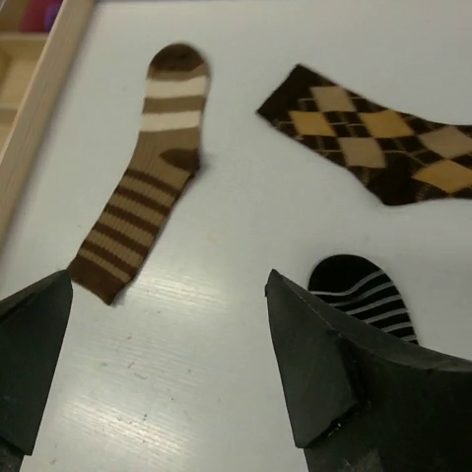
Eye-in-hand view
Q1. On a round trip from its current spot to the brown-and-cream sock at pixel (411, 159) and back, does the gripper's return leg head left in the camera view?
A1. yes

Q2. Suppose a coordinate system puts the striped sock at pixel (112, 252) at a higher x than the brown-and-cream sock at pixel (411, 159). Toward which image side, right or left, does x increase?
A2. left

